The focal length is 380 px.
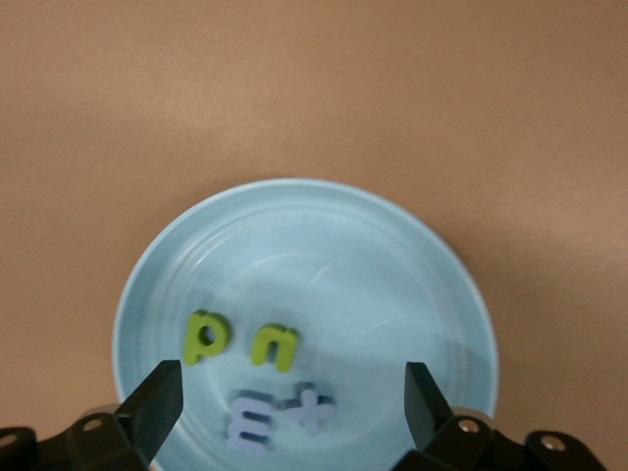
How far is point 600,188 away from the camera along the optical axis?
0.20 meters

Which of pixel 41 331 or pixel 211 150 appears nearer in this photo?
pixel 211 150

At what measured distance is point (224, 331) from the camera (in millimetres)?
212

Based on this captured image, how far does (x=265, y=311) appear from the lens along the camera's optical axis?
0.22m

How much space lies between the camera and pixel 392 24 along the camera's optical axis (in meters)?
0.19

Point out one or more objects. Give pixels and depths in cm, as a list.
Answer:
- lilac three-barred letter (250, 423): 22.0 cm

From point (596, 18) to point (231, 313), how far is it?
241mm

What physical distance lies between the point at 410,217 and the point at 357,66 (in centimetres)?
8.6

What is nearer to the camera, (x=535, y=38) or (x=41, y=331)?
(x=535, y=38)

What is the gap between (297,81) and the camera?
0.664 feet

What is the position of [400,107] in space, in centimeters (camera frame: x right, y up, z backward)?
(4.4, 6.9, -19.9)

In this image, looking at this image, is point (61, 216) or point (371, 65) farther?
point (61, 216)

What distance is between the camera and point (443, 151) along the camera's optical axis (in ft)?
0.66

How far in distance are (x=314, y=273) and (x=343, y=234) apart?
0.090 ft

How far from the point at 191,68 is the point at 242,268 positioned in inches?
4.46

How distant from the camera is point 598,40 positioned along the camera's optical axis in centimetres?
18.6

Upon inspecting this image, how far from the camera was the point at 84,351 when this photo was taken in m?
0.24

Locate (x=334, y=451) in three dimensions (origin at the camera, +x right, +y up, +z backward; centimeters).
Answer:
(1.0, -12.5, -22.2)
